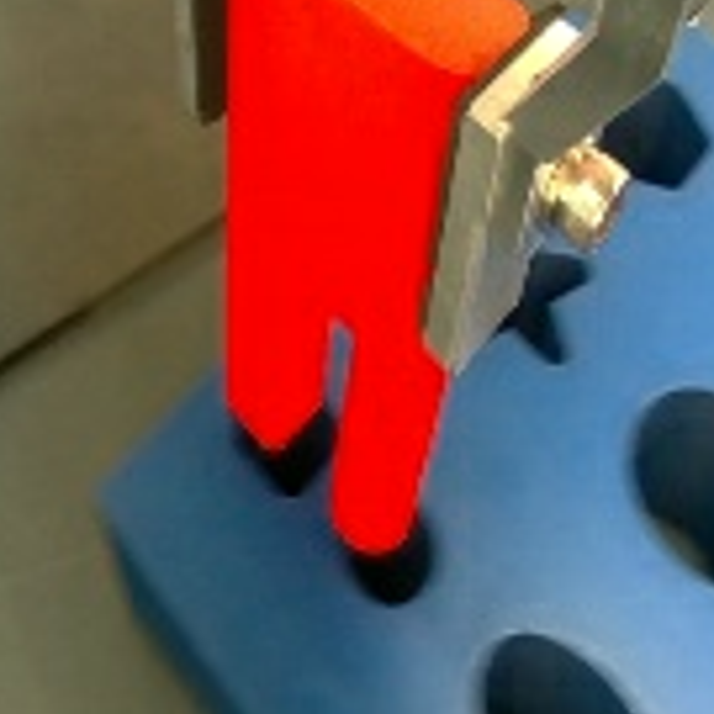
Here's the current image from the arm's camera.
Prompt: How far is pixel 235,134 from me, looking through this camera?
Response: Approx. 0.153 m.

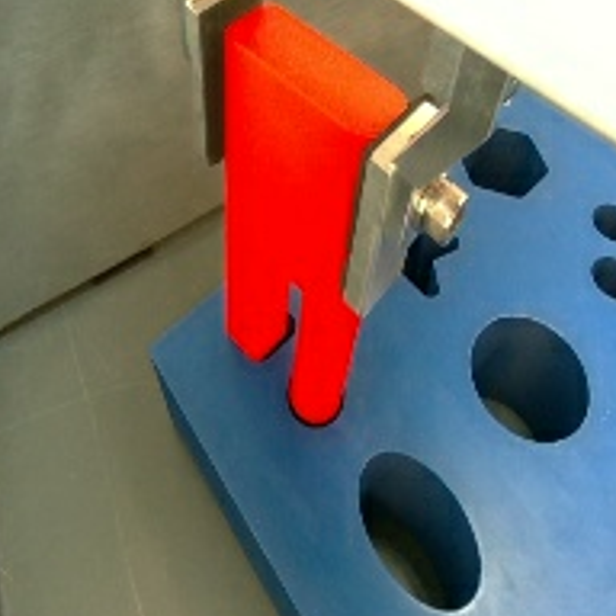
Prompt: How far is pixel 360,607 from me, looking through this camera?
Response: Approx. 0.161 m.

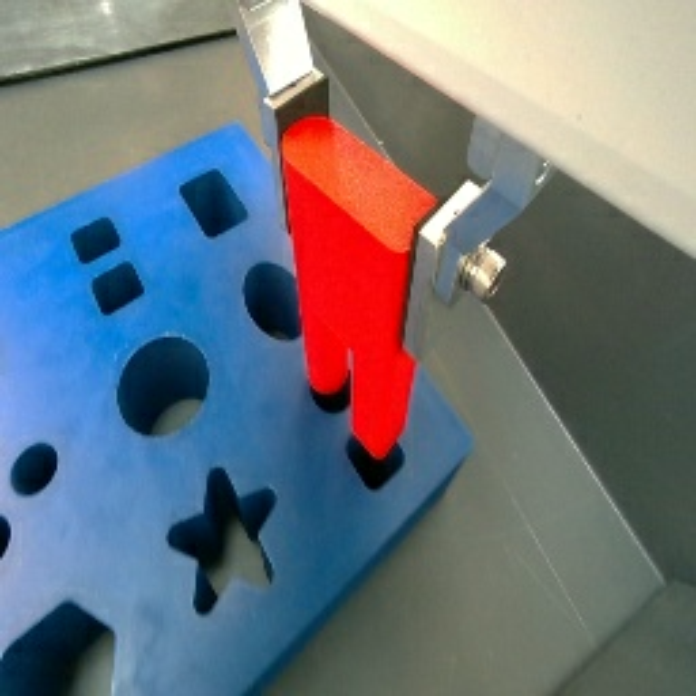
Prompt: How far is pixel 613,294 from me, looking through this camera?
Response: Approx. 0.237 m.

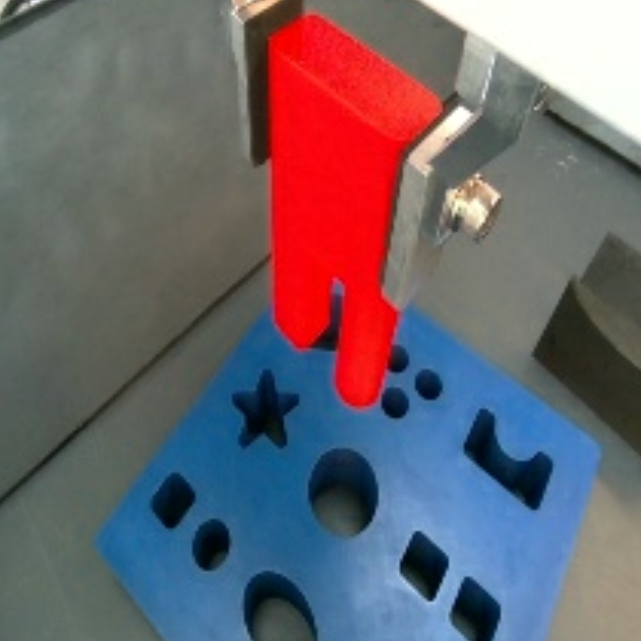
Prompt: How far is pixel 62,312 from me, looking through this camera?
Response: Approx. 0.350 m.

